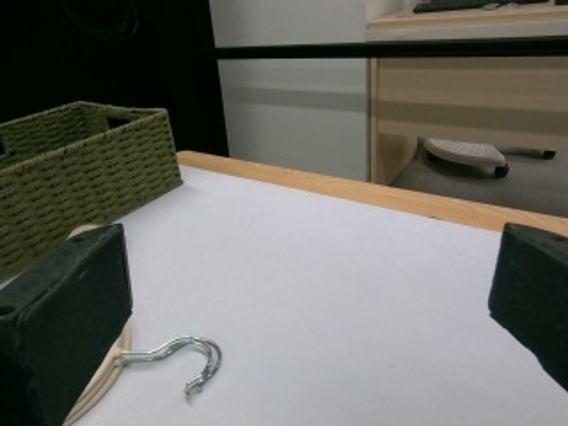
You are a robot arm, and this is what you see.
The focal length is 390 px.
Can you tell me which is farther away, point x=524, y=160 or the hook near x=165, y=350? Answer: Point x=524, y=160
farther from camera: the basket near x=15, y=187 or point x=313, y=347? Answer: The basket near x=15, y=187
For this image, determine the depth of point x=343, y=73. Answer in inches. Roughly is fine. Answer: 59 in
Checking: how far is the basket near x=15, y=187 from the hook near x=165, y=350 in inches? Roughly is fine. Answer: 11 in
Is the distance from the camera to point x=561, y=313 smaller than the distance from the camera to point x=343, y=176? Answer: Yes
